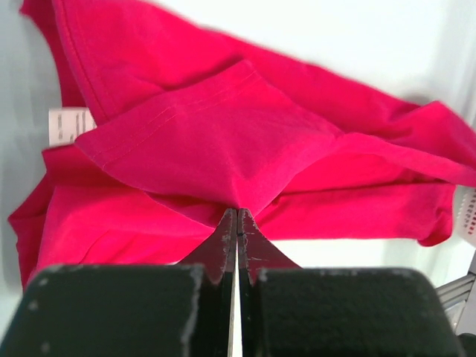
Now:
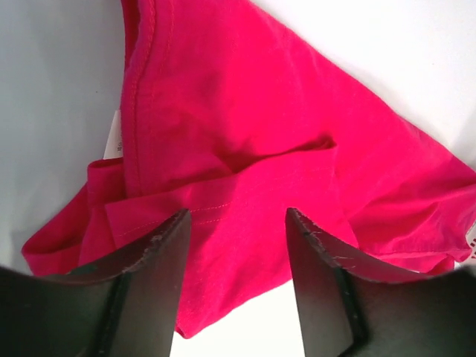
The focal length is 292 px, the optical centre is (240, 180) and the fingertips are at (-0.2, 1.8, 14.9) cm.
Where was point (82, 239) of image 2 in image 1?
[48, 207]
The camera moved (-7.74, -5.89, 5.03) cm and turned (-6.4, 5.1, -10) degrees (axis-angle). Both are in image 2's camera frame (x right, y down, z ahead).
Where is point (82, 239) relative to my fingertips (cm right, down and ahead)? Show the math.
In image 1: (48, 207)
Lens distortion: small
Without the rotation = (48, 207) rotated by (6.4, -5.1, 10) degrees = (9, 137)
Parallax in y = 137 - 239 = -102 px
Pixels from centre = 137 - 180 = -43 px
Depth = (focal length * move down - pixels from centre * move ahead) / parallax = (292 * (-5.89) - (-43) * 5.03) / (-102) = (-1719.88 - (-216.29)) / (-102) = -1503.59 / (-102) = 14.7 cm
Right of the camera = (x - centre x) * depth / focal length = (82 - 240) * 14.7 / 292 = -8.0 cm
Down from the camera = (y - centre y) * depth / focal length = (239 - 180) * 14.7 / 292 = 3.0 cm
Offset = (right, down, depth) - fingertips = (-8.0, 3.0, 14.7) - (-0.2, 1.8, 14.9) = (-7.8, 1.2, -0.2) cm
Is that point where the fingertips would close? no
